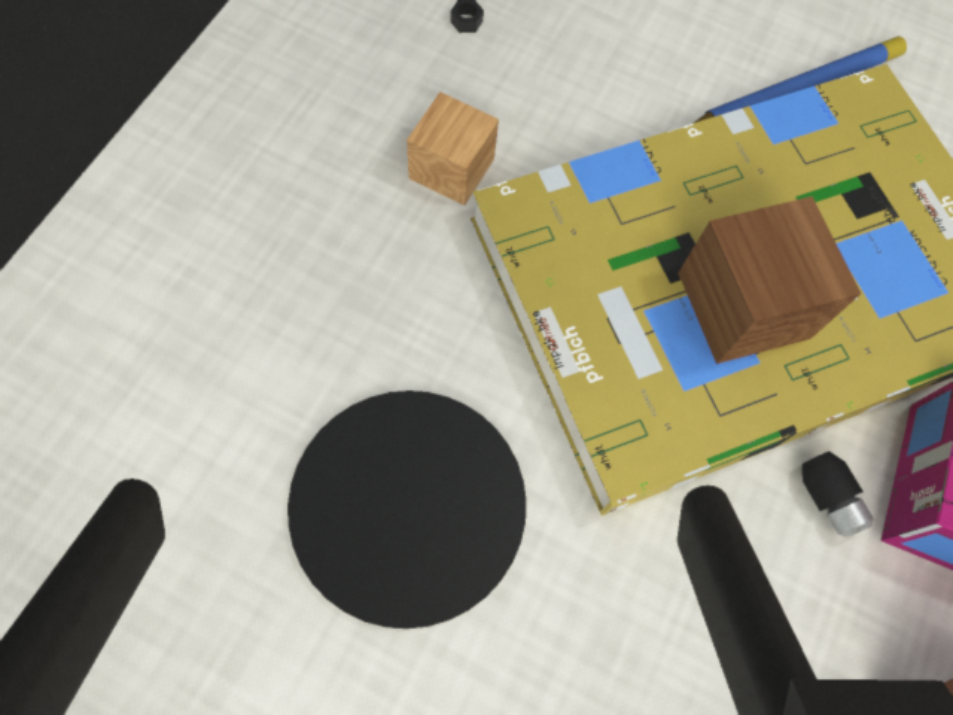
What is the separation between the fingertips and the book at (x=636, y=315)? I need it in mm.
About 232 millimetres.

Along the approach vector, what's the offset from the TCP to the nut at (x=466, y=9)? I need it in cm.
About 36.4 centimetres.

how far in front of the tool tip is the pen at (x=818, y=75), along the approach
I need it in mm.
About 335 millimetres.

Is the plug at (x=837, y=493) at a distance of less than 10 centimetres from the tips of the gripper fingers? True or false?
False.

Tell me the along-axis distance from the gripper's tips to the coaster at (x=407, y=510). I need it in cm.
About 16.4 centimetres.

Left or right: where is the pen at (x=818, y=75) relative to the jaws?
Right.

